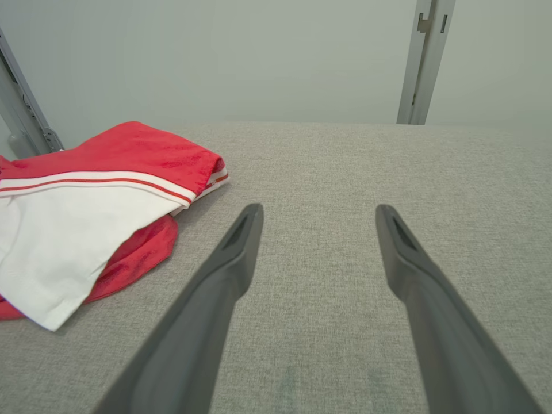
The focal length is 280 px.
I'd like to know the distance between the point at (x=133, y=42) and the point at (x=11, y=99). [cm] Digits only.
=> 38.6
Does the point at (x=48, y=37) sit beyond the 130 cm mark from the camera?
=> no
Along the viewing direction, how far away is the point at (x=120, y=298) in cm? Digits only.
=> 21.2
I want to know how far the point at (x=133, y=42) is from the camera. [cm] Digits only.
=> 67.4
